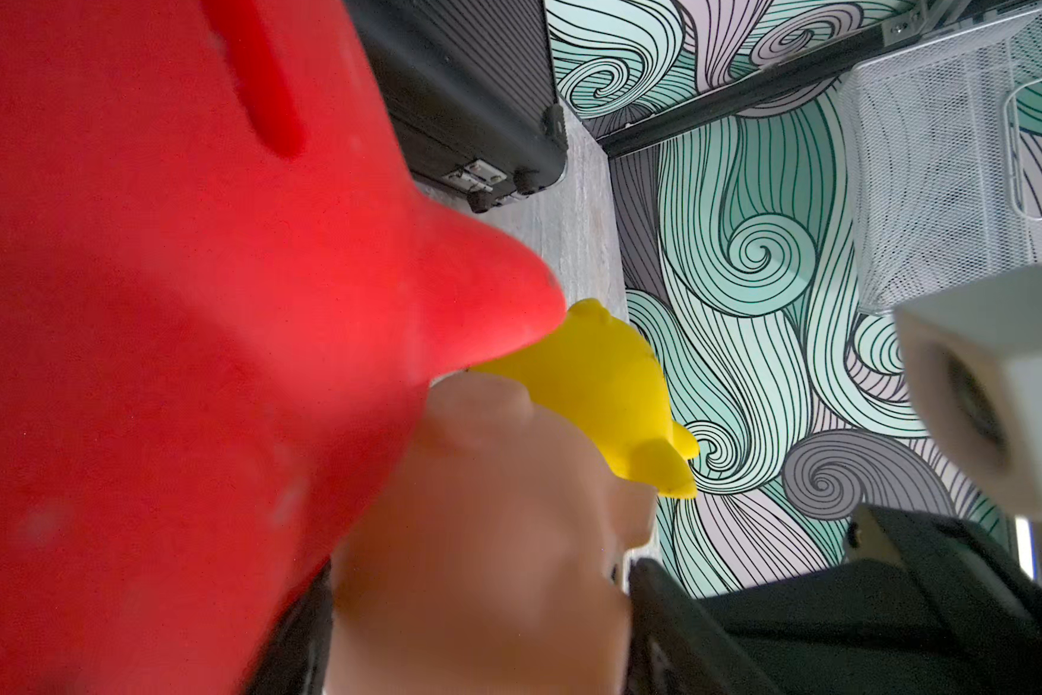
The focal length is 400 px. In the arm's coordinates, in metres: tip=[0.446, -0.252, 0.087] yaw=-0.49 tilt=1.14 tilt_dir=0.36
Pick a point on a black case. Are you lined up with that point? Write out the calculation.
Black case: at (456, 43)
Spot straight below the gripper: (474, 572)
Error right in the image ≈ 0.007 m (as if seen from straight overhead; perspective puts the point's pixel left of the landing spot)
Error up in the image ≈ 0.170 m
Image right, in the arm's axes = (cos(yaw), sin(yaw)) = (cos(-0.49), sin(-0.49)) = (0.882, -0.471)
Image up, in the arm's axes = (-sin(yaw), cos(yaw)) = (0.471, 0.882)
Move = error right · image right + error up · image up = 0.007 · (0.882, -0.471) + 0.170 · (0.471, 0.882) = (0.086, 0.147) m
Target = tip + move = (0.446, -0.252) + (0.086, 0.147) = (0.532, -0.105) m
Distance to move = √(0.086² + 0.147²) = 0.170 m
Lined up (within 0.02 m)? 0.170 ≥ 0.02, so no
